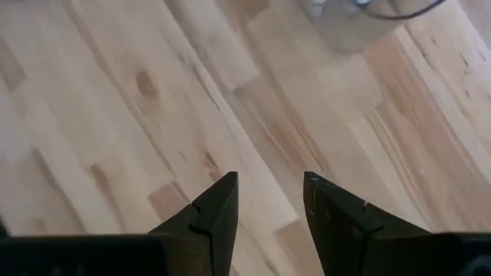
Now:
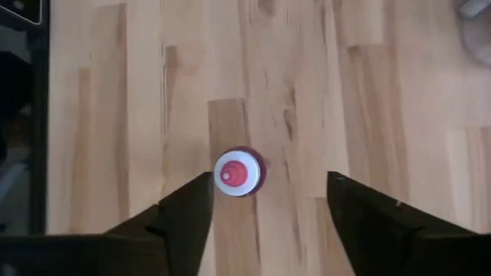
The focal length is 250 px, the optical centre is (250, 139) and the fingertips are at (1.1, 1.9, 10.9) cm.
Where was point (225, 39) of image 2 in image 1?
[131, 138]
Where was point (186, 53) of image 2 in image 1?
[107, 165]
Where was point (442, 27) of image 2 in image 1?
[301, 31]
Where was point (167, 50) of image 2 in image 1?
[92, 171]
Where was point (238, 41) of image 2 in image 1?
[143, 134]
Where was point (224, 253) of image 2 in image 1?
out of view
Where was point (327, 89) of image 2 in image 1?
[235, 138]
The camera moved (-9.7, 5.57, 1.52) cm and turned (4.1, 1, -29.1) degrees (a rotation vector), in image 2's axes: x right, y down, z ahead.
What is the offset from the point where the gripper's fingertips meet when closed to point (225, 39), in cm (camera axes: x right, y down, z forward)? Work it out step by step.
Same point in image 1: (131, 138)
Lens distortion: small
Corrected for the turn = (131, 138) rotated by (-4.1, -1, 29.1) degrees = (138, 96)
Parallax in x = 138 − 225 = -87 px
Pixels from centre = 138 − 250 = -112 px
Depth = (focal length × move right − pixels from centre × move ahead) / parallax = (250 × (-9.7) − (-112) × 1.52) / (-87) = (-2425 − (-170.24)) / (-87) = -2254.76 / (-87) = 25.9 cm
Right of the camera = (x − centre x) × depth / focal length = (225 − 250) × 25.9 / 250 = -2.6 cm
Down from the camera = (y − centre y) × depth / focal length = (39 − 139) × 25.9 / 250 = -10.4 cm
Offset = (right, down, depth) − fingertips = (-2.6, -10.4, 25.9) − (1.1, 1.9, 10.9) = (-3.7, -12.3, 15.0) cm
Between the fingers? no
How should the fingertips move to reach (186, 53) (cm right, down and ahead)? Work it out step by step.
Same point in image 1: (107, 165)
Lens distortion: small
Corrected for the turn = (107, 165) rotated by (-4.1, -1, 29.1) degrees = (102, 108)
Parallax in x = 102 − 186 = -84 px
Pixels from centre = 102 − 250 = -148 px
Depth = (focal length × move right − pixels from centre × move ahead) / parallax = (250 × (-9.7) − (-148) × 1.52) / (-84) = (-2425 − (-224.96)) / (-84) = -2200.04 / (-84) = 26.2 cm
Right of the camera = (x − centre x) × depth / focal length = (186 − 250) × 26.2 / 250 = -6.7 cm
Down from the camera = (y − centre y) × depth / focal length = (53 − 139) × 26.2 / 250 = -9.0 cm
Offset = (right, down, depth) − fingertips = (-6.7, -9.0, 26.2) − (1.1, 1.9, 10.9) = (-7.8, -10.9, 15.3) cm
Between the fingers? no
